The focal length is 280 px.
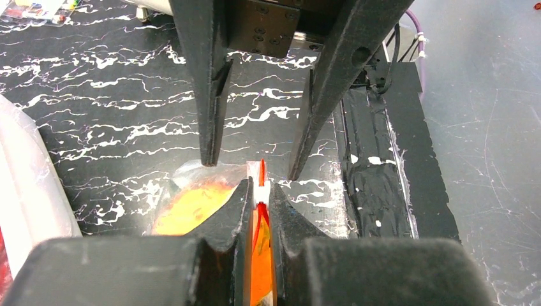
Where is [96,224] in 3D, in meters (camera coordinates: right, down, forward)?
(-0.238, 0.097, 0.383)

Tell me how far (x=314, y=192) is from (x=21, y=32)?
697mm

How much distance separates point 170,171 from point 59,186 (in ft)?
0.493

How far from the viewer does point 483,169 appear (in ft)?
1.230

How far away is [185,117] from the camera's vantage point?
451mm

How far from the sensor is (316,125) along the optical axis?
0.143 metres

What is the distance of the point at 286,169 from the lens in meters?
0.397

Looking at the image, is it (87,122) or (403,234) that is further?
(87,122)

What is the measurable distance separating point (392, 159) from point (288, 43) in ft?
0.970

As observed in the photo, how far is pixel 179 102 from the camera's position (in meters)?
0.466

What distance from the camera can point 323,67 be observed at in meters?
0.133

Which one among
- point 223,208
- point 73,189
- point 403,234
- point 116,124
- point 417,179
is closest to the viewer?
point 223,208

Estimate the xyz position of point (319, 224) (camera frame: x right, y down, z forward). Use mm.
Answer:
(71, 90, 360)

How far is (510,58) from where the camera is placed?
45.3 centimetres

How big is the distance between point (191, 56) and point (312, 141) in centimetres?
7.4

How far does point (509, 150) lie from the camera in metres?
0.384

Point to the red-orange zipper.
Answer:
[261, 167]

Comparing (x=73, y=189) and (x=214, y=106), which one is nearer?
(x=214, y=106)
